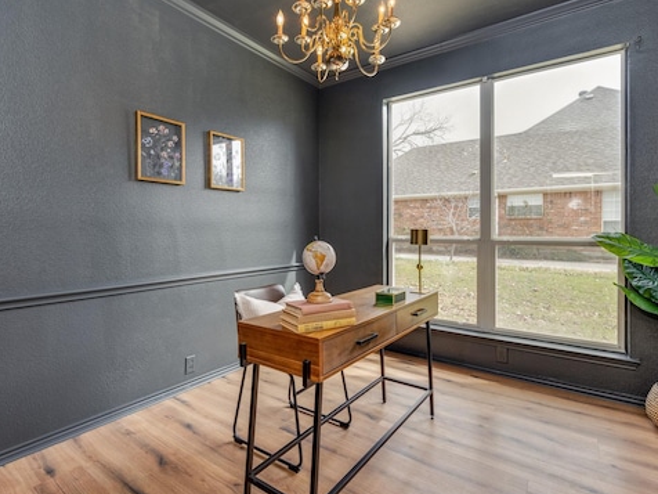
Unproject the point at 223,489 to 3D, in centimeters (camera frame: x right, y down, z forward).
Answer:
(-51, 116, 179)

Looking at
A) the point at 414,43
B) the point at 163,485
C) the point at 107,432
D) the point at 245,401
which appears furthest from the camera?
the point at 414,43

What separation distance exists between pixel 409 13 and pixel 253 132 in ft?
5.31

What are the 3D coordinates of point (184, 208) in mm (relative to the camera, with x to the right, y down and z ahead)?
(-1105, -301, 2769)

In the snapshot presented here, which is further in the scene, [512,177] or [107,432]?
[512,177]

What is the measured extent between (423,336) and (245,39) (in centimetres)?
315

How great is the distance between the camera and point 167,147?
2620 mm

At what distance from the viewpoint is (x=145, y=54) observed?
2.48m

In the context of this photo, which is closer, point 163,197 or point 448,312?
point 163,197

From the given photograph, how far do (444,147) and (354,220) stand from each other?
1.15m

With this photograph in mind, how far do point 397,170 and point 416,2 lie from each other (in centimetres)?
148

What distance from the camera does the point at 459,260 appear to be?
3364 mm

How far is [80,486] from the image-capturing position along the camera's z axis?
5.90 ft

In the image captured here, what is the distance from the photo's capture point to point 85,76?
7.13 ft

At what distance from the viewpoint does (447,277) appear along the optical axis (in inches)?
135

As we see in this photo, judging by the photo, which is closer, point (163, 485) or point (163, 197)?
point (163, 485)

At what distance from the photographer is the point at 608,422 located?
2388 millimetres

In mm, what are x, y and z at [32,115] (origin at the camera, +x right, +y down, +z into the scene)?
(-1628, -724, 1964)

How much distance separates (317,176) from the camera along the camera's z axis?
4.11m

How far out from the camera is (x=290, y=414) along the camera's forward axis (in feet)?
8.19

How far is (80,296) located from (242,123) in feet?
6.12

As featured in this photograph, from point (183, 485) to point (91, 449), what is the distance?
2.24 feet

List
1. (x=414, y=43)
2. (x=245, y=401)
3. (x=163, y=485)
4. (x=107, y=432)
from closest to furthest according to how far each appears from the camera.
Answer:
1. (x=163, y=485)
2. (x=107, y=432)
3. (x=245, y=401)
4. (x=414, y=43)
